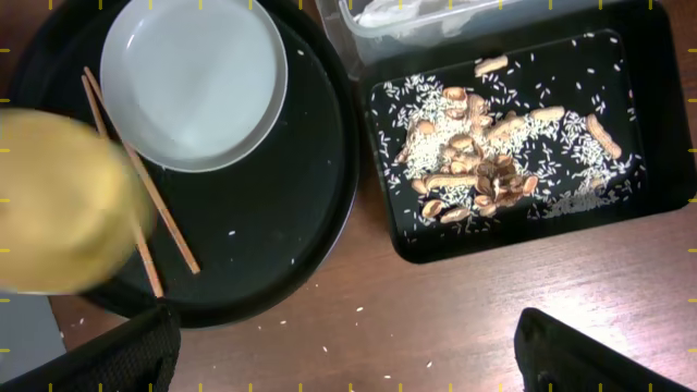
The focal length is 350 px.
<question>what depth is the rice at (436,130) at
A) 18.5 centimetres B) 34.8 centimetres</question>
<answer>B</answer>
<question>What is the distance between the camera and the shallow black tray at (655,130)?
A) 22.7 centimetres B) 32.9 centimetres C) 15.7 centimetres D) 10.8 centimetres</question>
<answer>B</answer>
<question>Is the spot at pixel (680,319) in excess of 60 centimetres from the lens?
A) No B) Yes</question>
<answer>A</answer>
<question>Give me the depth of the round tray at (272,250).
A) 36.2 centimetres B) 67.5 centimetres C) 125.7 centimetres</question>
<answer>A</answer>
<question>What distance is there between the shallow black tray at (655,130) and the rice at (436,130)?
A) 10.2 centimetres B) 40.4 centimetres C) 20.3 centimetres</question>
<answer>C</answer>
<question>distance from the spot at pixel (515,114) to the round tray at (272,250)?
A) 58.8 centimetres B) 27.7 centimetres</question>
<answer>B</answer>
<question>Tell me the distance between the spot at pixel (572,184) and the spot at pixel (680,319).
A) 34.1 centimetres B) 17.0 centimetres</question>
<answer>B</answer>
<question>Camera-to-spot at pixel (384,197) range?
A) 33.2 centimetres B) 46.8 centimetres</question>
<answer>A</answer>
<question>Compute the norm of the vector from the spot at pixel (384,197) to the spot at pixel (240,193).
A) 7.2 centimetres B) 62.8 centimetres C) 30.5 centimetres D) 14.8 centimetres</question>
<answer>D</answer>
